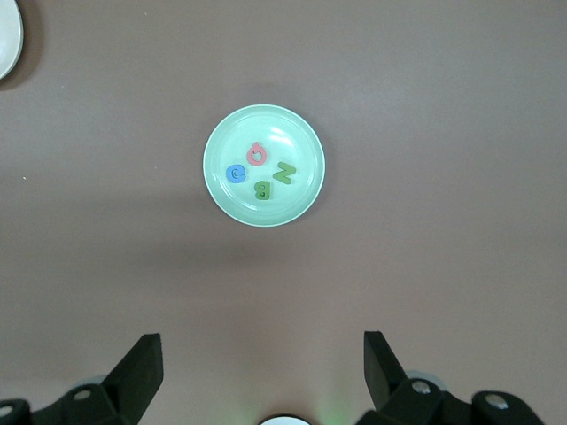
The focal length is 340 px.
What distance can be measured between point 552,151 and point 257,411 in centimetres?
71.2

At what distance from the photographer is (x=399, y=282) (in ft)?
2.016

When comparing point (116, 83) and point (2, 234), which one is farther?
point (2, 234)

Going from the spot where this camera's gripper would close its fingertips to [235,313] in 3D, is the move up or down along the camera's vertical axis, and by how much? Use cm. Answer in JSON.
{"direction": "down", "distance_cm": 12.7}

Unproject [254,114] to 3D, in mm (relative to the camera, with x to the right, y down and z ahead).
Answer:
(-50, -161, 556)

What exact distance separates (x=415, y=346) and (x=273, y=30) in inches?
23.94

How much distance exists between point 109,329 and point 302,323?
37.0cm

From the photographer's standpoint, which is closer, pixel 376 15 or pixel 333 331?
pixel 376 15

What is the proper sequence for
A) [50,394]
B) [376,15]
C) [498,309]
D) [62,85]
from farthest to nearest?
[50,394] → [498,309] → [62,85] → [376,15]

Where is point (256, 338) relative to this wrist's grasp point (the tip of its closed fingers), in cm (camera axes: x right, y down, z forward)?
(-4.4, 17.6, 48.3)

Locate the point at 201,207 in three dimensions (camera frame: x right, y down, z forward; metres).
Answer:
(-0.147, -0.011, 0.599)

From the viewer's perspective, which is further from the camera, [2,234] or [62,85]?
[2,234]

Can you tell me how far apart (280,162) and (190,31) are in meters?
0.251

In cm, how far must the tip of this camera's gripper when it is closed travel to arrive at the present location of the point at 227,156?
45.0

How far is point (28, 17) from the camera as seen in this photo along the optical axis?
0.545 meters

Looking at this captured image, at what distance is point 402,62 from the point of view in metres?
0.540

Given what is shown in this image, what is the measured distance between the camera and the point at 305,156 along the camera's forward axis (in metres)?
0.571

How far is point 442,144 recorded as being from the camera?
56.4 cm

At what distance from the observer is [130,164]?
588 millimetres

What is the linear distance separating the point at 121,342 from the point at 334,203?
485 mm

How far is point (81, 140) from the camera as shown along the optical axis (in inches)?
22.90

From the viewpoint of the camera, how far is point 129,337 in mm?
655

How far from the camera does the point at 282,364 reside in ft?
2.151

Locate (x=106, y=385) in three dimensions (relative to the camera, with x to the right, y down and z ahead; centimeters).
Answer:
(-6.0, 5.8, 11.4)

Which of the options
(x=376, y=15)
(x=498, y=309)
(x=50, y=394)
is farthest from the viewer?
(x=50, y=394)

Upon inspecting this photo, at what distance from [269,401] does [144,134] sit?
0.555 meters

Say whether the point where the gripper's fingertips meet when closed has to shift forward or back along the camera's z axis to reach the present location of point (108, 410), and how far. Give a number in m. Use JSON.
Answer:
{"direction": "back", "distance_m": 0.069}
